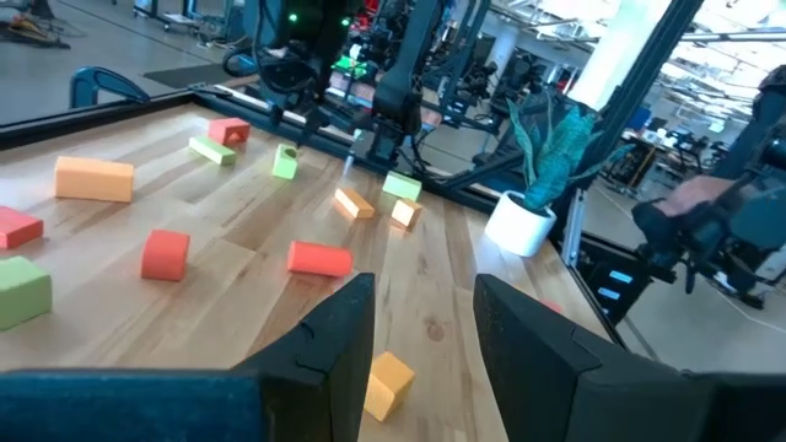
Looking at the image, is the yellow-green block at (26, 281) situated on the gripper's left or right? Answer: left
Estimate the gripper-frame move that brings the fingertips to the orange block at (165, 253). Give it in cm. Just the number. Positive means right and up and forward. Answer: [-19.7, -7.6, 19.5]
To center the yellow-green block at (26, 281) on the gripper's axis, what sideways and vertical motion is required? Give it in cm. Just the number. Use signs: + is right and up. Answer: [-24.2, -6.3]
